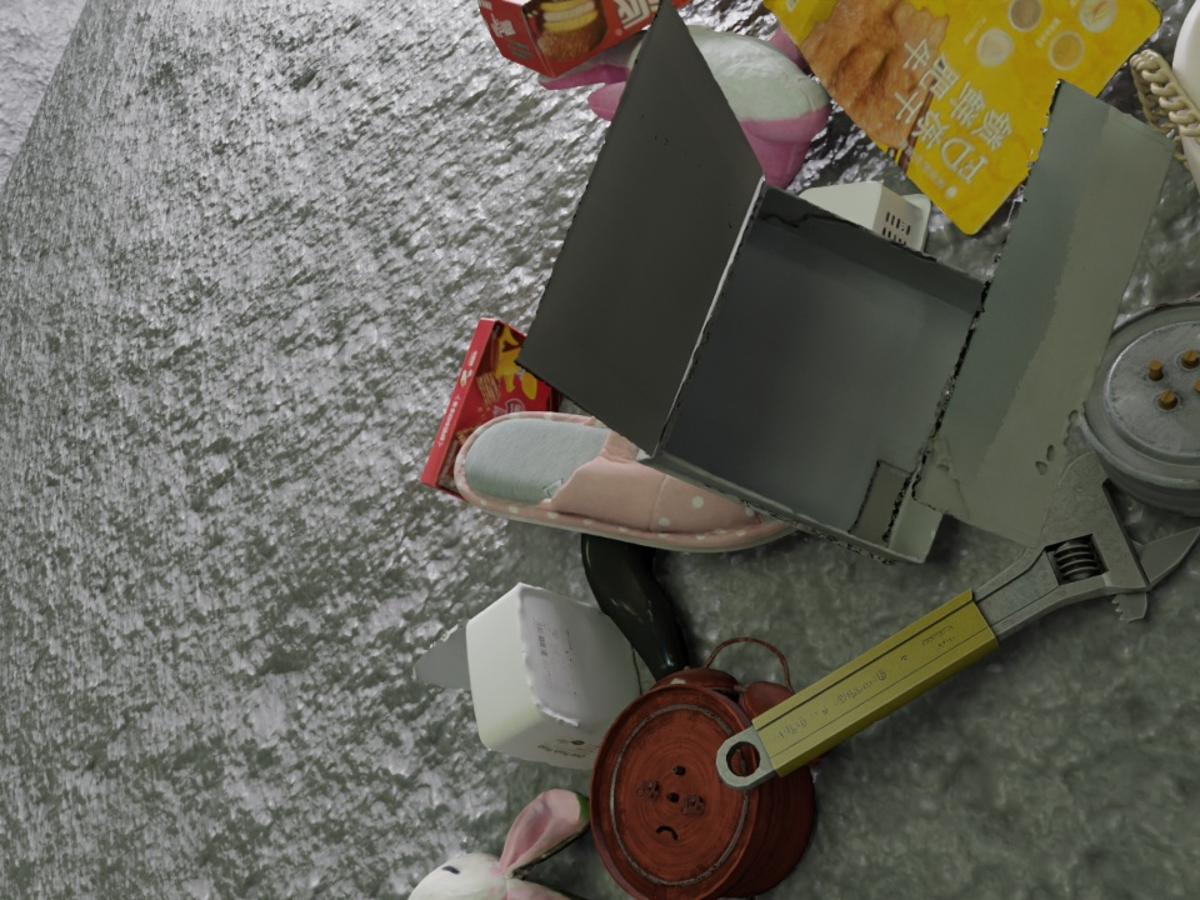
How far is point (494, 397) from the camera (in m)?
0.861
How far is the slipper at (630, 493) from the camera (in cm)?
73.9
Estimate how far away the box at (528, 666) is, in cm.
75.5
